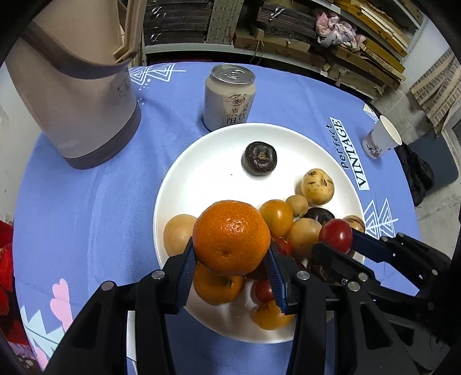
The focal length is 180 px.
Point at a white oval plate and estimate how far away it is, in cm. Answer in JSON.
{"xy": [209, 173], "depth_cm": 20.8}
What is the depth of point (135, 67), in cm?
28.2
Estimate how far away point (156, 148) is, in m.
0.224
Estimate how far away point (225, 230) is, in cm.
9.1
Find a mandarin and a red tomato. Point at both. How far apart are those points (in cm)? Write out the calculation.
Mandarin: at (231, 234), depth ≈ 9.1 cm
Red tomato: at (335, 232), depth ≈ 11.8 cm
Offset across the image ≈ 8.0 cm
Depth offset = 11.8 - 9.1 = 2.7 cm
Distance = √(offset across the image² + depth offset²) = √(8.0² + 2.7²) = 8.4 cm
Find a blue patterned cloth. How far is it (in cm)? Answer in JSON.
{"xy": [83, 226], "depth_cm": 16.8}
